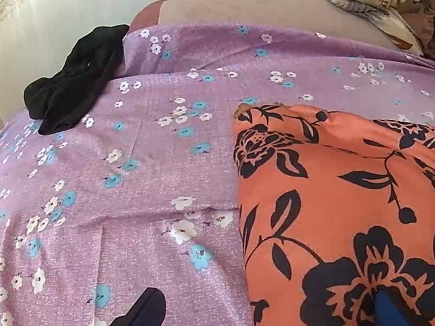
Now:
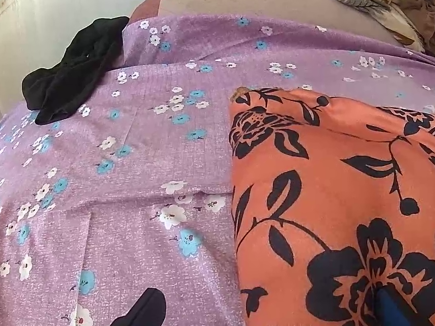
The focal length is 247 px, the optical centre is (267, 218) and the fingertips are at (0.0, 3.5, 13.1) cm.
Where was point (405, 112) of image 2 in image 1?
[401, 125]
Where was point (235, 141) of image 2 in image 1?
[239, 160]
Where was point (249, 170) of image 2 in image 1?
[254, 190]
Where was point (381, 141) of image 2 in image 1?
[377, 158]
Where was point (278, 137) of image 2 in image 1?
[280, 157]
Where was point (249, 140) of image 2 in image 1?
[253, 160]
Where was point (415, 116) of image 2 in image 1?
[410, 128]
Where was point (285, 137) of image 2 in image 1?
[286, 158]
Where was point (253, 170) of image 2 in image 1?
[257, 190]
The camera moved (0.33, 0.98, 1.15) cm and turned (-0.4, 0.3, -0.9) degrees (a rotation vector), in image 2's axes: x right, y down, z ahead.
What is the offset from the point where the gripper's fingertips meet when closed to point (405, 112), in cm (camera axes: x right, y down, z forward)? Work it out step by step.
Same point in image 1: (401, 125)
Lens distortion: too large to triangulate
Depth ≈ 20.0 cm
Right of the camera ≈ 13.7 cm
Down from the camera ≈ -10.5 cm
From the fingertips = (right, down, depth) - fingertips = (13.7, -10.5, 20.0) - (0.0, 3.5, 13.1) = (13.7, -14.0, 6.9) cm
Between the fingers? no
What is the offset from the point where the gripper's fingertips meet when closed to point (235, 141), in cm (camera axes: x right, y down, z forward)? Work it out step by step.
Same point in image 1: (239, 160)
Lens distortion: small
Without the rotation = (239, 160) rotated by (0.4, -0.3, 0.9) degrees = (239, 158)
Shift in y = 158 - 141 = 17 px
Pixels from centre = 158 - 218 = -60 px
Depth = (focal length × move down - pixels from centre × move ahead) / shift = (247 × 0.98 - (-60) × 1.15) / 17 = (242.06 - (-69)) / 17 = 311.06 / 17 = 18.3 cm
Right of the camera ≈ -2.5 cm
Down from the camera ≈ -6.0 cm
From the fingertips = (right, down, depth) - fingertips = (-2.5, -6.0, 18.3) - (0.0, 3.5, 13.1) = (-2.5, -9.5, 5.2) cm
Between the fingers? no
